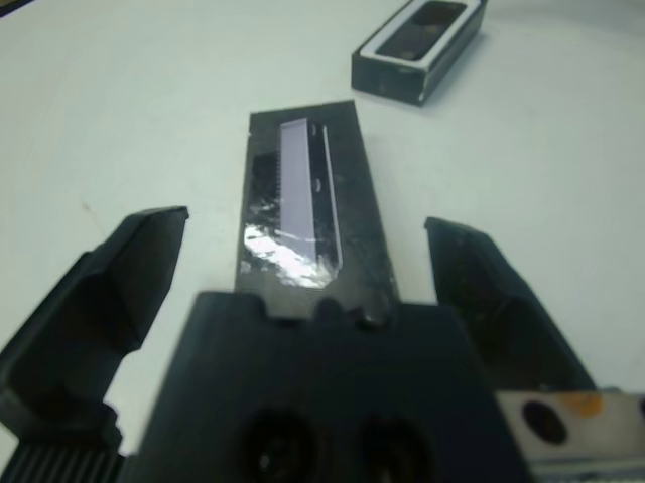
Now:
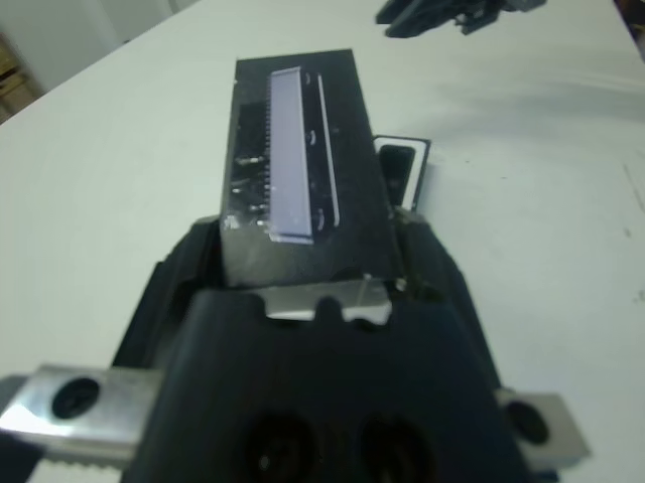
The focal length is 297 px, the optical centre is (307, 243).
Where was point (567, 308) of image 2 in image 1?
[609, 180]
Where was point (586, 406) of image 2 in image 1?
[606, 278]
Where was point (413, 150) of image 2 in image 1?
[463, 6]
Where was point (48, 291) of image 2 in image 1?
[45, 106]
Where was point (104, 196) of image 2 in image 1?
[118, 37]
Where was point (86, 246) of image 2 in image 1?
[88, 74]
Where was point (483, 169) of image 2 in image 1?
[542, 43]
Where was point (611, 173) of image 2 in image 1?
out of view
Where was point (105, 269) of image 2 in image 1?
[100, 92]
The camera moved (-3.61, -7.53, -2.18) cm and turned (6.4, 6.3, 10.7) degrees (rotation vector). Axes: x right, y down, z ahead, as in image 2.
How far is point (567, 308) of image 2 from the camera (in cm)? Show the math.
In image 1: (609, 180)
Lens distortion: too large to triangulate
Estimated depth: about 17.2 cm
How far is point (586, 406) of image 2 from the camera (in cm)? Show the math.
In image 1: (606, 278)
Lens distortion: too large to triangulate
Estimated depth: about 14.3 cm
